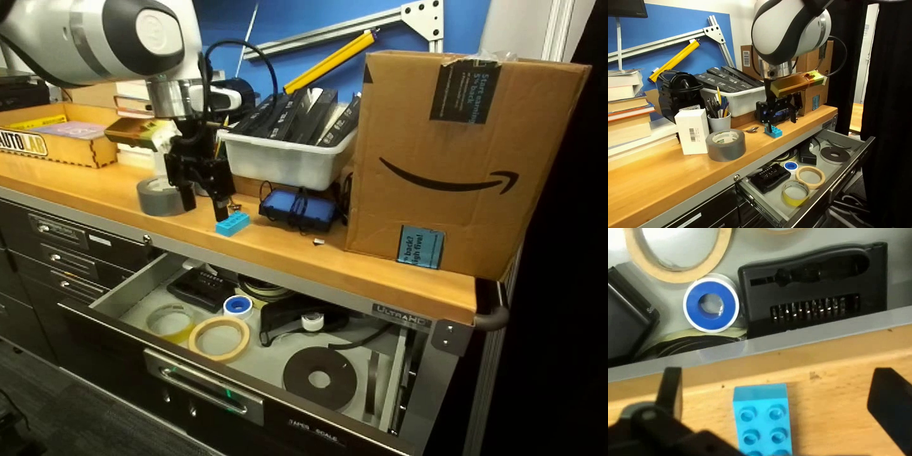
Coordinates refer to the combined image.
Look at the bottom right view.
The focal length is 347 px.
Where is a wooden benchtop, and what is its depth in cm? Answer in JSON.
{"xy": [836, 400], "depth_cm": 22.9}
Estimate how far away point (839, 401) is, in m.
0.229
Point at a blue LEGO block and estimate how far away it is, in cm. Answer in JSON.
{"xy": [763, 422], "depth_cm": 21.8}
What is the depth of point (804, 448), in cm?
24.8
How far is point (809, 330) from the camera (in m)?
0.276
